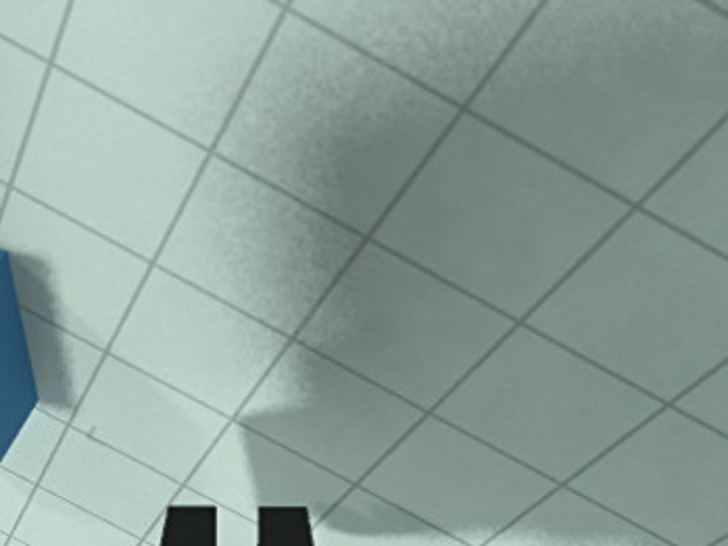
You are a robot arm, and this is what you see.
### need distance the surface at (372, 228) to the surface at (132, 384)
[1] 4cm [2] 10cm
1

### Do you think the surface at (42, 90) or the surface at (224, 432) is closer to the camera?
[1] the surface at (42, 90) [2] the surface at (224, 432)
1

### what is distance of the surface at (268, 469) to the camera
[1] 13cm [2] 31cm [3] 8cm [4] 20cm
1

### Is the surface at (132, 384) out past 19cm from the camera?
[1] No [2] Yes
1

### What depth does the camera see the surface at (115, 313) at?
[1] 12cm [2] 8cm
1

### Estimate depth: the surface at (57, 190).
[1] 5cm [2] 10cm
2

